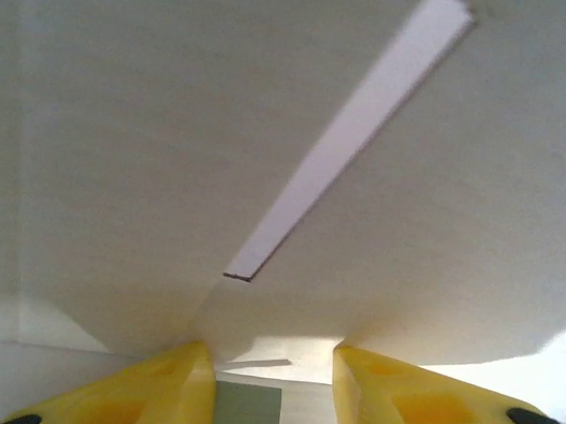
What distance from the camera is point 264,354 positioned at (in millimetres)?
91

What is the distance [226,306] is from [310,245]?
22mm

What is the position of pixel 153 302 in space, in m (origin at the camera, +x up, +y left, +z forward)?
(-0.015, 0.022, 0.071)

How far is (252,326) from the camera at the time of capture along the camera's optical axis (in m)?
0.08

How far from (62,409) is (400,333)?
0.06 meters

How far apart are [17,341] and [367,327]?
0.224 feet

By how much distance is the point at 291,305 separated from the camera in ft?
0.24

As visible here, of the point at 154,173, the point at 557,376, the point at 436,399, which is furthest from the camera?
the point at 557,376

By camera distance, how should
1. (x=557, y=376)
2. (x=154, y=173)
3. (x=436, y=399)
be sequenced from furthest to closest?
(x=557, y=376)
(x=436, y=399)
(x=154, y=173)

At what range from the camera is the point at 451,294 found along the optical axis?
7.3 centimetres

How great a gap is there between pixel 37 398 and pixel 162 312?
33 millimetres

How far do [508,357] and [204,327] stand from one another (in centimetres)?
7.0

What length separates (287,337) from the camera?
0.08 metres

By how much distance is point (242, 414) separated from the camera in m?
0.09

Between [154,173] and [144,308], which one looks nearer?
[154,173]

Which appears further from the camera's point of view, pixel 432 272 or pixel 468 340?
pixel 468 340

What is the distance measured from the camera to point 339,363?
0.09 meters

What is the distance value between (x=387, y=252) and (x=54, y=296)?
55 millimetres

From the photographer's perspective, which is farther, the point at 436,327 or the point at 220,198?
the point at 436,327

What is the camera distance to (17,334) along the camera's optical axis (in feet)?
0.26

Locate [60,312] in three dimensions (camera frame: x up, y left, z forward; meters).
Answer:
(-0.018, 0.039, 0.072)

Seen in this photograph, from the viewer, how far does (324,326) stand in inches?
3.17

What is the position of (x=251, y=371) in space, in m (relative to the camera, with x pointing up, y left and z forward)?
(-0.038, 0.007, 0.099)
